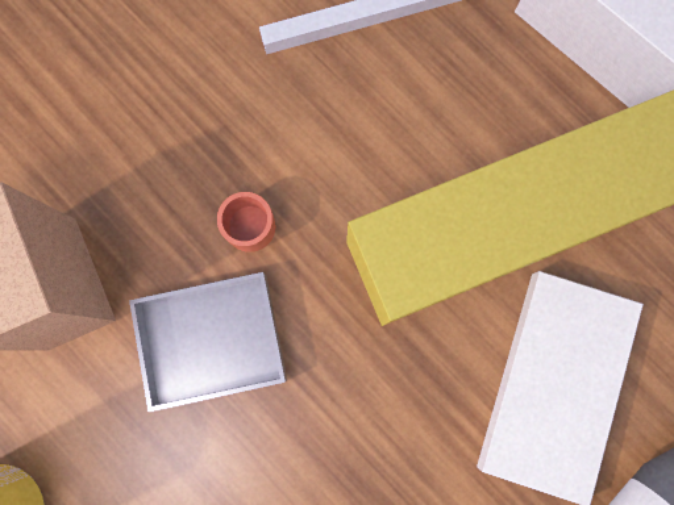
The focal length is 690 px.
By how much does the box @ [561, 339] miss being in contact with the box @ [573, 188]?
0.7 cm

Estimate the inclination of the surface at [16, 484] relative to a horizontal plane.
90°

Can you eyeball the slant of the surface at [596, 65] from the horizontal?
90°

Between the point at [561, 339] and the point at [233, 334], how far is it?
22.9 cm

